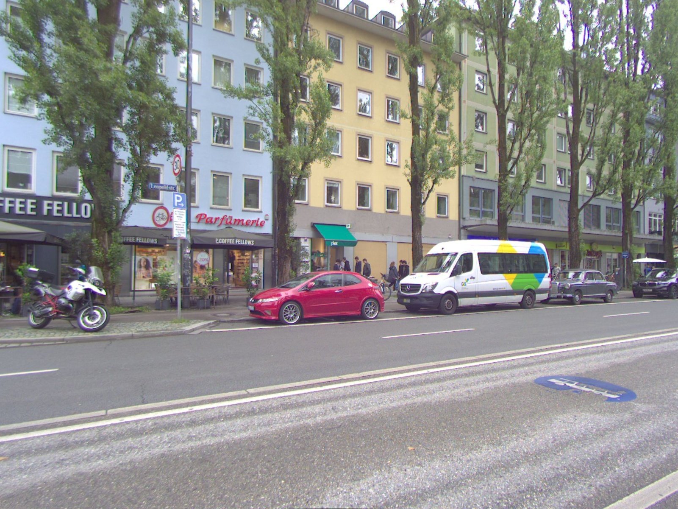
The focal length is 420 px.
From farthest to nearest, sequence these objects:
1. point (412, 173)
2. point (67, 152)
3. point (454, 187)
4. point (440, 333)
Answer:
point (454, 187)
point (412, 173)
point (67, 152)
point (440, 333)

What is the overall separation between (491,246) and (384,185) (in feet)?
41.5

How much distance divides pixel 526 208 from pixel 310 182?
770 inches

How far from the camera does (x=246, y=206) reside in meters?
22.6

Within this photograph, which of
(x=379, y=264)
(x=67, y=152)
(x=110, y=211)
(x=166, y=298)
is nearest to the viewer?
(x=67, y=152)

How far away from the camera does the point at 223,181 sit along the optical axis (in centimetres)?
2195

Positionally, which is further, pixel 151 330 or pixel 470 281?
pixel 470 281

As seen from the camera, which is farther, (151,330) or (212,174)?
(212,174)

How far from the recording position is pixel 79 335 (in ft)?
28.5

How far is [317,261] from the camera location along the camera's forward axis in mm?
27233

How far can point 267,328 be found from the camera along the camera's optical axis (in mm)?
10128

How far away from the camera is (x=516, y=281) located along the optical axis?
16.1 meters

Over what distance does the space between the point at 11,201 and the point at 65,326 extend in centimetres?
1122

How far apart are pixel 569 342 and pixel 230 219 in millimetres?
17947

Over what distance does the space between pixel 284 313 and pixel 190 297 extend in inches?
311

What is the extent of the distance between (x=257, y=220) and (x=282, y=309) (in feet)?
40.2

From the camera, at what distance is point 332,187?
26.0 m

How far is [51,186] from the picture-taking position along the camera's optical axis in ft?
59.1

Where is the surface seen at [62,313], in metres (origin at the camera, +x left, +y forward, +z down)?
(6.21, 9.32, 1.28)

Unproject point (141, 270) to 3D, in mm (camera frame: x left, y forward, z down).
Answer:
(9706, 20379, 769)

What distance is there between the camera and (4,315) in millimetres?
11393

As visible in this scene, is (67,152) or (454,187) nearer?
(67,152)

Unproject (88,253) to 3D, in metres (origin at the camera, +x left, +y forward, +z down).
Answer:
(8.17, 13.53, -0.02)
